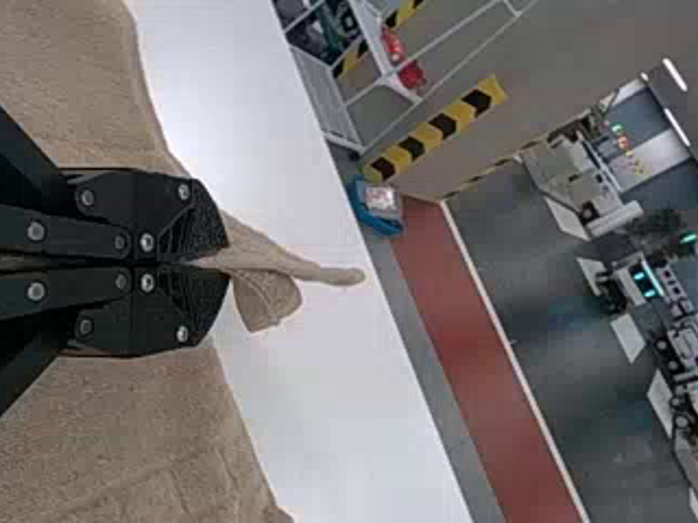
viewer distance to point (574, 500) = 2.62m
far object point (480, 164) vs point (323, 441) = point (480, 164)
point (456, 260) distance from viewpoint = 2.96m
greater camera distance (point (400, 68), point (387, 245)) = point (387, 245)
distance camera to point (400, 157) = 2.34m
